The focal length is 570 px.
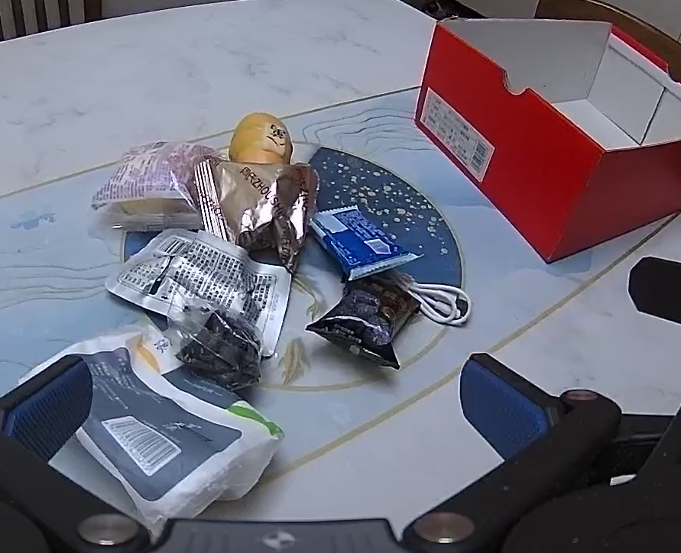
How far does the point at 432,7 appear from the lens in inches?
103.21

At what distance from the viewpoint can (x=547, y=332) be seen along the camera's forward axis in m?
0.391

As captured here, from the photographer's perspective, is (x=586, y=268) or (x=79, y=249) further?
(x=586, y=268)

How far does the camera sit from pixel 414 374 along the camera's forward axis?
0.352 metres

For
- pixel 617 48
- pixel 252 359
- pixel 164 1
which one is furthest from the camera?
pixel 164 1

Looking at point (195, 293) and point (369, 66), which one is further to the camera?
point (369, 66)

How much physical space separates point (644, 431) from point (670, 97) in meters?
0.599

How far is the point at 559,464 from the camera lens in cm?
7.8

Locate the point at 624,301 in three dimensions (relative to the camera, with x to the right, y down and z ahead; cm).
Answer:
(23.2, 2.4, 42.5)

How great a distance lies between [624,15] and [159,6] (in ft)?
3.521

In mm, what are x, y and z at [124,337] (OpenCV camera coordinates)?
(-116, 35, 294)

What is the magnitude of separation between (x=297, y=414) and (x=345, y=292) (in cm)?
8.2

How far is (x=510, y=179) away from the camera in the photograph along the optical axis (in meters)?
0.456

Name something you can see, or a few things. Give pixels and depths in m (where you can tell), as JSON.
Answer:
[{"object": "blue packet", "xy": [364, 243], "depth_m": 0.379}, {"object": "white cable", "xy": [440, 300]}, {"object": "dark packet", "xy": [364, 319], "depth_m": 0.332}, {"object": "yellow egg-shaped toy", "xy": [261, 137], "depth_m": 0.416}, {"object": "clear printed packet", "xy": [199, 285]}, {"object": "brown foil bag", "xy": [264, 201], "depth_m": 0.368}]

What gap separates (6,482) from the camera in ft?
0.213

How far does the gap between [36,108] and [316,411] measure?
1.309 ft

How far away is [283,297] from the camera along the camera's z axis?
36.9cm

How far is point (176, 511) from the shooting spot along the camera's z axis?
21.8cm
